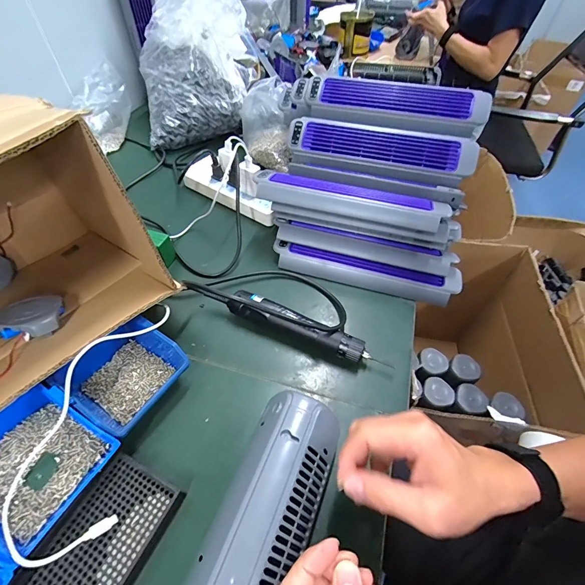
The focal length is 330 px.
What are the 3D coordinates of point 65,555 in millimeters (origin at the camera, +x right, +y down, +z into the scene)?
(-211, 245, 302)

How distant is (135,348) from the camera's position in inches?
17.45

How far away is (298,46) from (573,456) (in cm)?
145.1

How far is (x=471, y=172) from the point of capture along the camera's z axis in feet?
1.629

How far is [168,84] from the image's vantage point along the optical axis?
730 mm

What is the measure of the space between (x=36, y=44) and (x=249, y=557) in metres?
0.961

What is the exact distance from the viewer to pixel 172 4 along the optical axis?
0.708m

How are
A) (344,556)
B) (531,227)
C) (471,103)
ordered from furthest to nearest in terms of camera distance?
(531,227) > (471,103) > (344,556)

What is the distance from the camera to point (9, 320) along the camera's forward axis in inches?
15.29

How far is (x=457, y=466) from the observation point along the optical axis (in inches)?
9.73

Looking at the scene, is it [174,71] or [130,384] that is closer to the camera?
[130,384]

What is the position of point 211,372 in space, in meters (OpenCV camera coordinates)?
(-0.108, 0.106, 0.431)

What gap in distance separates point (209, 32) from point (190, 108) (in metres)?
0.160

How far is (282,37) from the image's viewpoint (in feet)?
3.876

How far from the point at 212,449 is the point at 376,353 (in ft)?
0.813

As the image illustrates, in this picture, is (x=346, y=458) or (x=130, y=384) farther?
(x=130, y=384)

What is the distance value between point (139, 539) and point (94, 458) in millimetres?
97

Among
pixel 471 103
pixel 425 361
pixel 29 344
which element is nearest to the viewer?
pixel 29 344

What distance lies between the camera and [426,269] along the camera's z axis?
1.661 ft

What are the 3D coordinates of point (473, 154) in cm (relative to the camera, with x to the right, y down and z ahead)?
(27.9, -21.3, 50.2)

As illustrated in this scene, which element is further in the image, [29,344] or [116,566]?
[29,344]

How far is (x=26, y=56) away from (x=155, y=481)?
33.85 inches

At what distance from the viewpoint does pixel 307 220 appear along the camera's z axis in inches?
20.96
